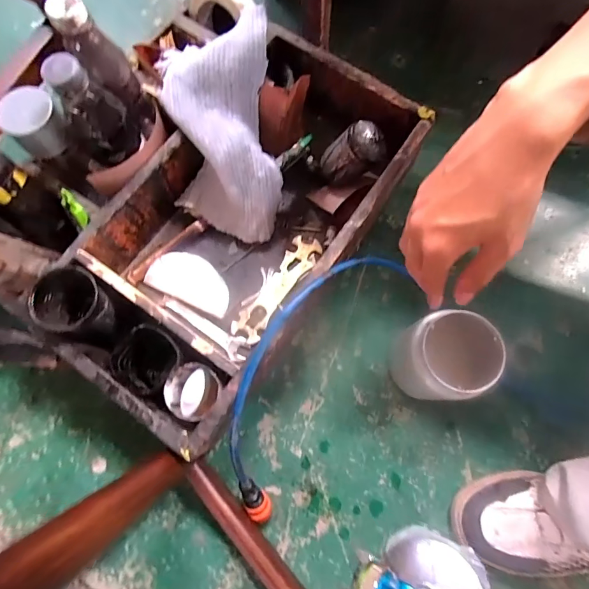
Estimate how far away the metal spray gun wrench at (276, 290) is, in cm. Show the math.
Edge pixels: (311, 237), (237, 336)
Physical size across the view ≈ 16.3 cm
Apparent size = √((311 - 237)² + (336 - 237)²) = 124 px
Focal length ≈ 370 px
Depth = focal length × physical size / apparent size = 370 × 16.3 / 124 = 48.6 cm
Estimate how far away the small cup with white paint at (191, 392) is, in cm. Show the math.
Edge pixels: (208, 366), (173, 415)
Physical size across the view ≈ 6.3 cm
Apparent size = √((208 - 173)² + (415 - 366)²) = 60 px
Depth = focal length × physical size / apparent size = 370 × 6.3 / 60 = 38.9 cm
